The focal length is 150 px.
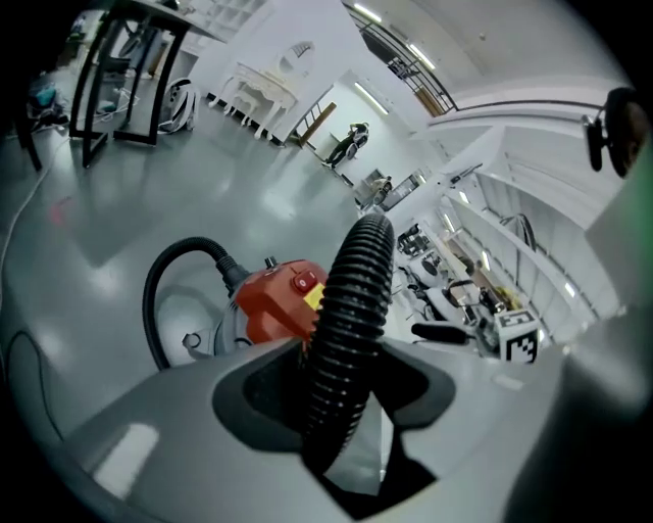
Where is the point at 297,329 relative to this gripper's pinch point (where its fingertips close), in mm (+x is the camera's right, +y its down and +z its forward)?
(-56, 45, 100)

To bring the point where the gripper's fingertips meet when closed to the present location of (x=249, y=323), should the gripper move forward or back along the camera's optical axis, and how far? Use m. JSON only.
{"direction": "forward", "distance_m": 0.109}

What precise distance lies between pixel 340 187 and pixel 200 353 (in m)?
3.68

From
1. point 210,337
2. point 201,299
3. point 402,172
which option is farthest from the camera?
point 402,172

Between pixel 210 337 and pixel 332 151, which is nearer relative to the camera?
pixel 210 337

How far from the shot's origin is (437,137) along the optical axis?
2.47 meters

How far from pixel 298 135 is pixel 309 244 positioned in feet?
11.46

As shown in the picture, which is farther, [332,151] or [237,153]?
[332,151]

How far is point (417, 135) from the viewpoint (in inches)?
122.92

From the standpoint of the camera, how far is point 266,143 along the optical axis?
5.910ft

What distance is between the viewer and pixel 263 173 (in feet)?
4.19

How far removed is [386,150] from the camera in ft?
13.15

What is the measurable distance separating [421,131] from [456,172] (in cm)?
298.8

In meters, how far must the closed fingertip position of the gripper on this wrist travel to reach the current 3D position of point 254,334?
0.17

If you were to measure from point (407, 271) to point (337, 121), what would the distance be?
4.73 meters

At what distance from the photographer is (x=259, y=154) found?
57.03 inches

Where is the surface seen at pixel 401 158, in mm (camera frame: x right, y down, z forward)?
(2273, -3298, 4145)

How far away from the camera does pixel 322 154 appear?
3.92 meters

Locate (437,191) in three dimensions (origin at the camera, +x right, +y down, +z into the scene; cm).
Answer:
(116.0, -76.4, 139.6)

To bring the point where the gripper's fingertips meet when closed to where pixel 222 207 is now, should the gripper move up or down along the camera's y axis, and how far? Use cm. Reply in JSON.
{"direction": "up", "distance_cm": 35.8}

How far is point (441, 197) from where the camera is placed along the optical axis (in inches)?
55.90

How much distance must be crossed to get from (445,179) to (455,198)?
300 mm

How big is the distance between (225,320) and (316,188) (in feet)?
7.14

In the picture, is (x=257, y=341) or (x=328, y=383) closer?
(x=328, y=383)

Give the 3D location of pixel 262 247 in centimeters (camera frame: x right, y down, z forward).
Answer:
(-37.5, -7.8, 81.1)

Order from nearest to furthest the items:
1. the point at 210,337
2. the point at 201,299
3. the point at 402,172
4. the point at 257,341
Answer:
the point at 257,341 < the point at 210,337 < the point at 201,299 < the point at 402,172

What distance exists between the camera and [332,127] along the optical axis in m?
3.63
